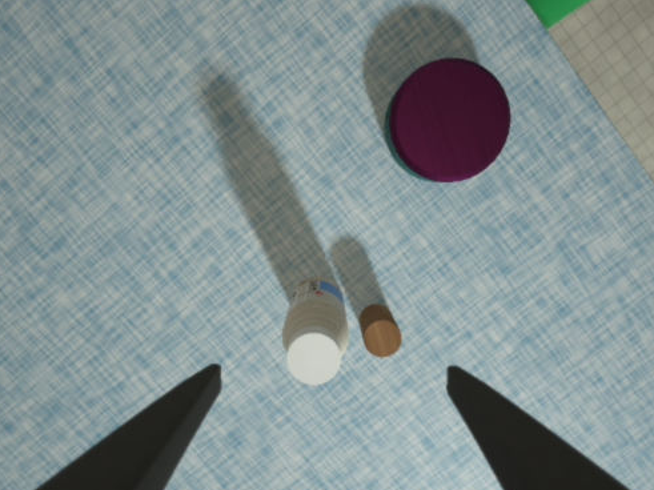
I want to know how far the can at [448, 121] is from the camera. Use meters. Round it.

0.30 m

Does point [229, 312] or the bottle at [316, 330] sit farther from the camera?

Point [229, 312]

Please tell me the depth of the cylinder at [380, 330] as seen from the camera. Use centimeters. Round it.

32 cm

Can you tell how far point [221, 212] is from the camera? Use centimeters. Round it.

35 cm

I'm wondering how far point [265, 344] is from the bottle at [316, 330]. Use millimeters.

132 mm

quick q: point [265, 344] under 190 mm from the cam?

No

